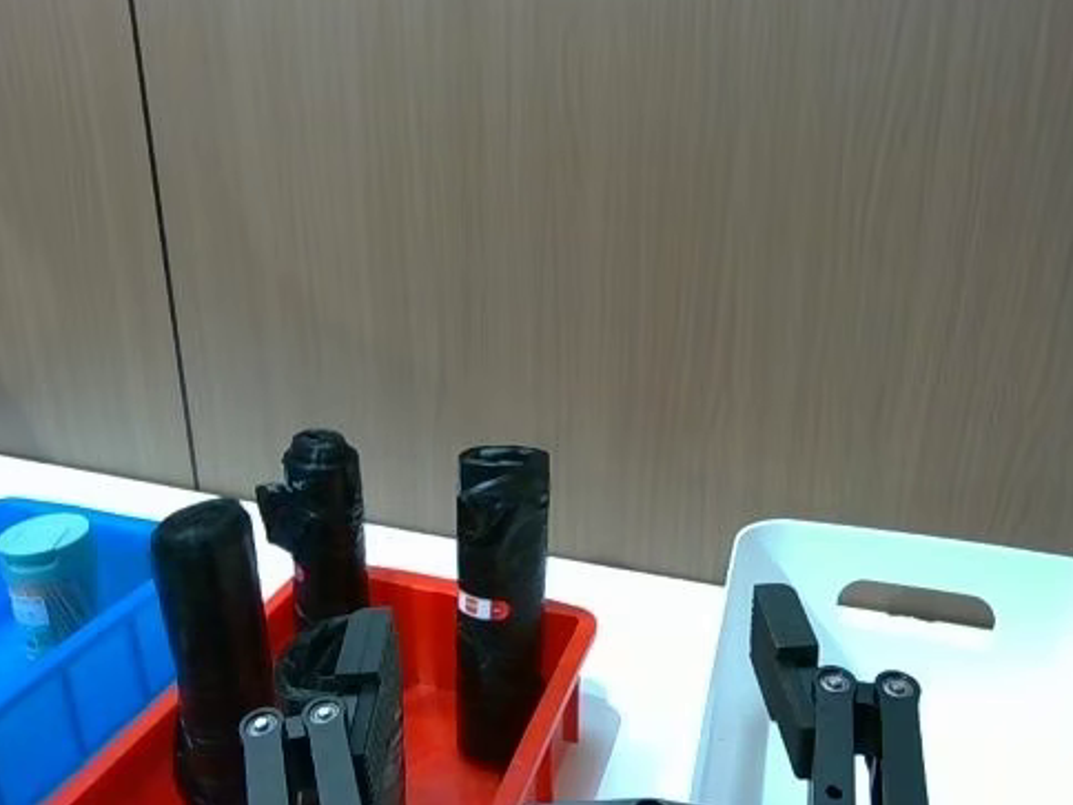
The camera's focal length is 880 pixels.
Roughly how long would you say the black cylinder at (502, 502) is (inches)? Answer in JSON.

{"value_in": 6.4}

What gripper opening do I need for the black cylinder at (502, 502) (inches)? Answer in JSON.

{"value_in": 1.6}

